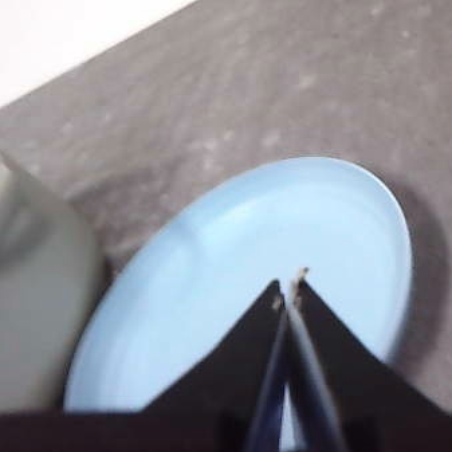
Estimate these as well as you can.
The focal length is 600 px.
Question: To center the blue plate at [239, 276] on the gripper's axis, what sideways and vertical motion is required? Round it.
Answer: It's 3 cm left and 11 cm down.

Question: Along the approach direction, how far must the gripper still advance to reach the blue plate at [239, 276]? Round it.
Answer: That'd be 19 cm.

